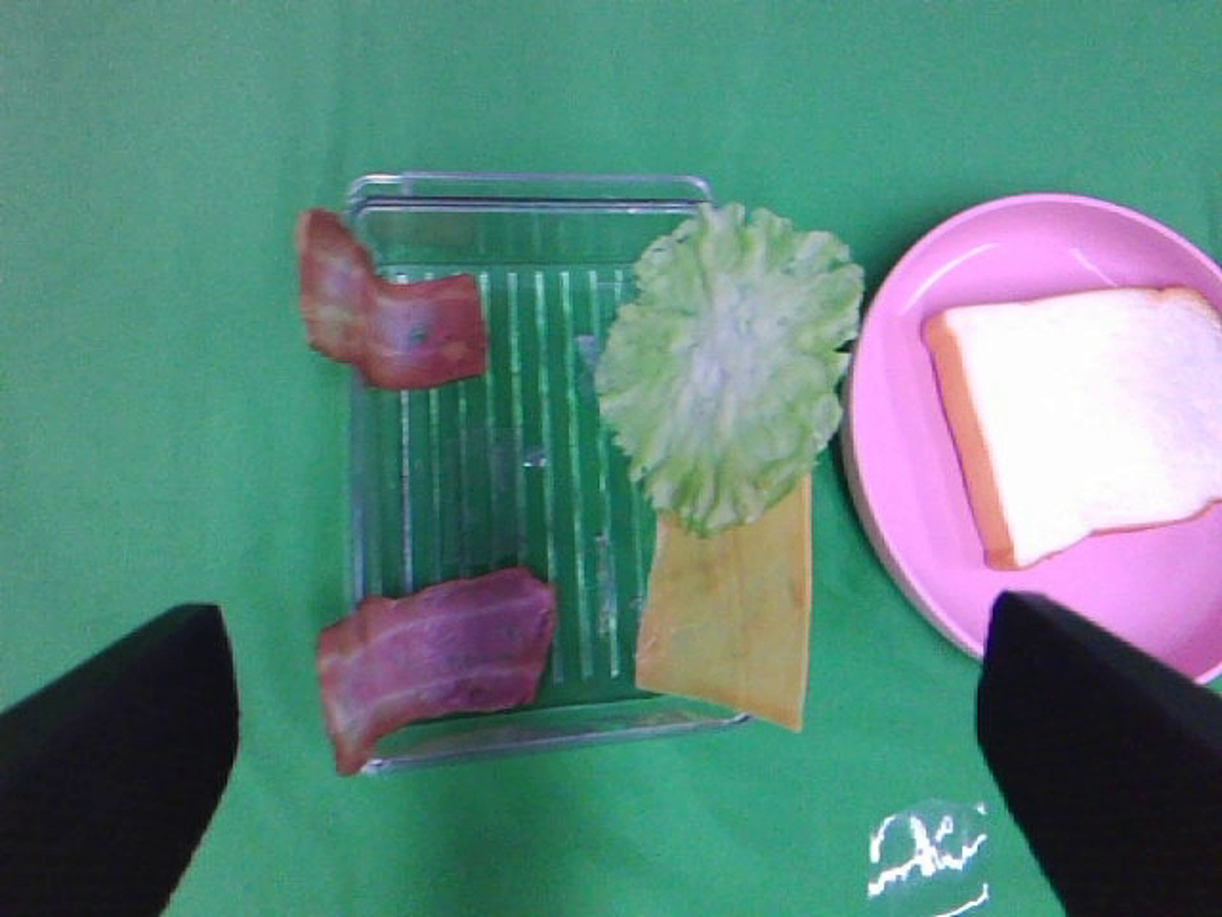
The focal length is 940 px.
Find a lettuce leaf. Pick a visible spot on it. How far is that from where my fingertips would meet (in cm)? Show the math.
Where the fingertips would meet: pixel (606, 664), depth ≈ 12.1 cm
Lettuce leaf: pixel (718, 371), depth ≈ 33.5 cm
Forward = object depth − fingertip depth = 33.5 − 12.1 = 21.4 cm
Right of the fingertips ≈ 4.0 cm
Down from the fingertips ≈ -4.8 cm
Straight-line distance = √(forward² + right² + down²) = √(21.4² + 4.0² + (-4.8)²) = 22.3 cm
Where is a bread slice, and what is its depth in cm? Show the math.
Pixel: (1079, 396)
Opposite edges: (1063, 294), (1128, 528)
Size in pixels = √((1128 − 1063)² + (528 − 294)²) = 243 px
True size ≈ 10.0 cm
Distance = focal length × true size ÷ size in pixels = 940 × 10.0 ÷ 243 = 38.7 cm
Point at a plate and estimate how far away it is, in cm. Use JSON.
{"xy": [1148, 583], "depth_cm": 40.3}
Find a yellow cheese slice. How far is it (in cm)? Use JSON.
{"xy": [722, 639], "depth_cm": 33.0}
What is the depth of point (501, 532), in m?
0.358
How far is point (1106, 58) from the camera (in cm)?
46.1
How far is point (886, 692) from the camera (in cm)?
37.7
